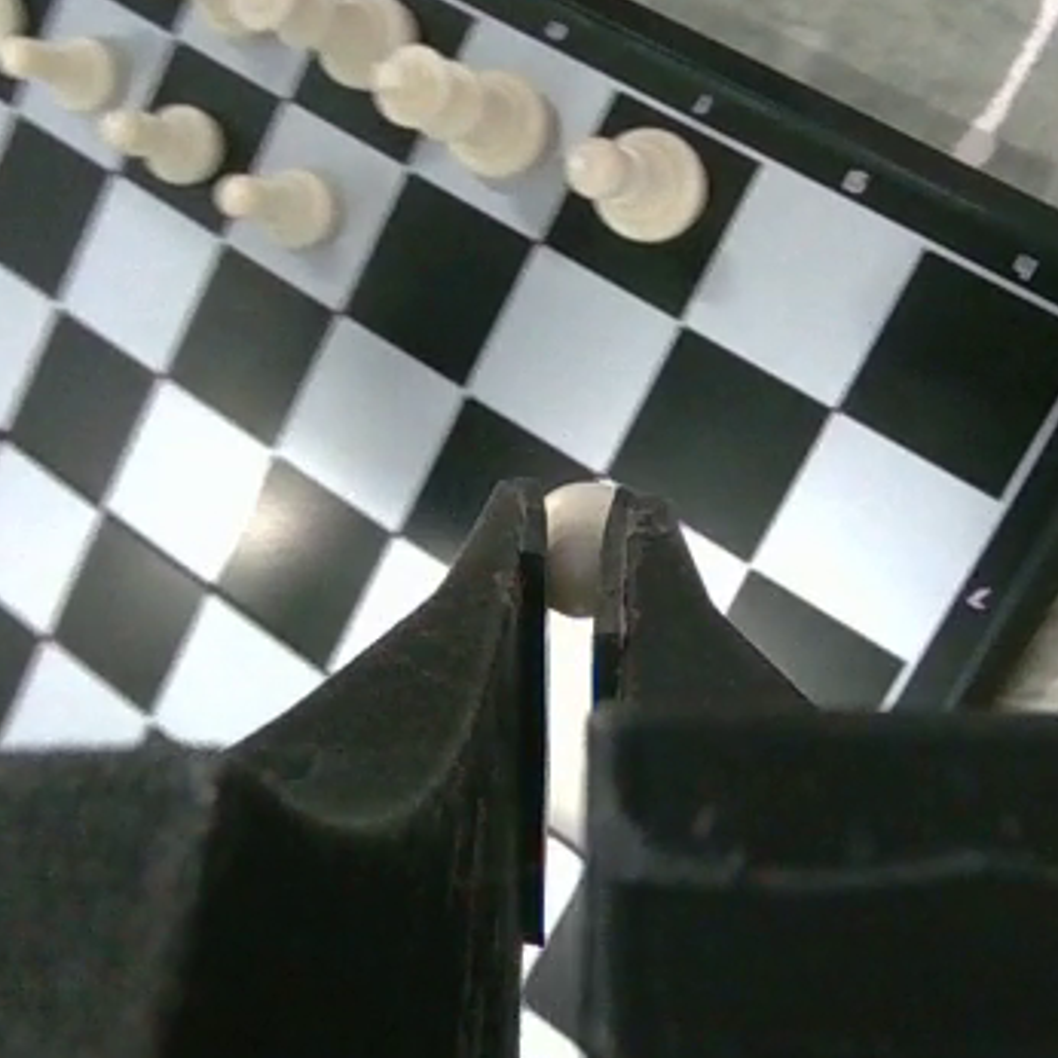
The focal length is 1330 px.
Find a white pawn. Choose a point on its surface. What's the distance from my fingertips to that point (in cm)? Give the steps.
Where the fingertips would meet: pixel (595, 531), depth ~ 14.9 cm
White pawn: pixel (637, 172), depth ~ 22.0 cm
Ahead = object depth - fingertip depth = 22.0 - 14.9 = 7.1 cm
Right of the fingertips ~ 0.4 cm
Down from the fingertips ~ -5.0 cm
Straight-line distance = sqrt(ahead**2 + right**2 + down**2) = sqrt(7.1**2 + 0.4**2 + (-5.0)**2) = 8.7 cm
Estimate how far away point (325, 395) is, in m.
0.26
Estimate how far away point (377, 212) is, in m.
0.26
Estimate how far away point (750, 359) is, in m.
0.23
